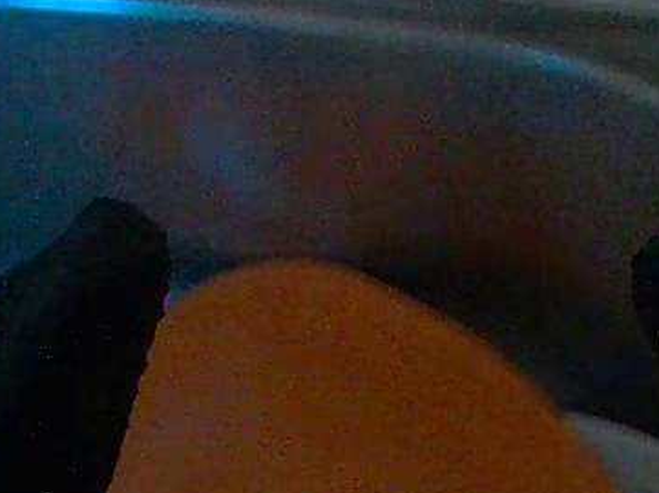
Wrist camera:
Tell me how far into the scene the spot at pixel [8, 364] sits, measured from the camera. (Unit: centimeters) 6.7
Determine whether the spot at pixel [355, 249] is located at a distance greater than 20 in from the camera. No
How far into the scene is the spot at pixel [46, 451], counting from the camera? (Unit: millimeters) 68
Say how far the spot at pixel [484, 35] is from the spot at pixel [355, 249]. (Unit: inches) 4.8
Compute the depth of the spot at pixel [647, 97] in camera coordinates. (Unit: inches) 12.0
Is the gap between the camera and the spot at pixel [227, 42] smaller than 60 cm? Yes
